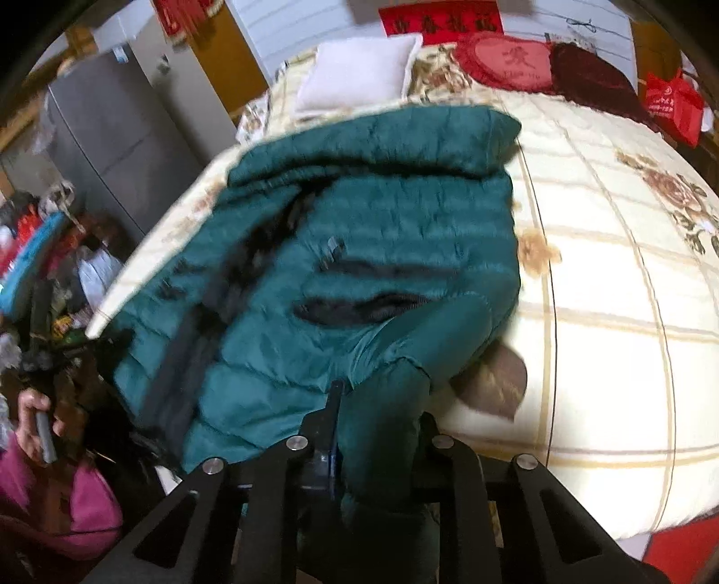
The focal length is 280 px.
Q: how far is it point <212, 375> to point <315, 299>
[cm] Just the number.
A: 9.5
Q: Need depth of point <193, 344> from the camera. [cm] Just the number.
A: 20.6
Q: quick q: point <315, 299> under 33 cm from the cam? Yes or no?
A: Yes
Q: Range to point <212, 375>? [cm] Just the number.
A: 17.8
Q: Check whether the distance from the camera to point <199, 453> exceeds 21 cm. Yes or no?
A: No
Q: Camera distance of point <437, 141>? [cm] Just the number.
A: 23.8
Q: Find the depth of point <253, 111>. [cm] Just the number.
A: 84.7
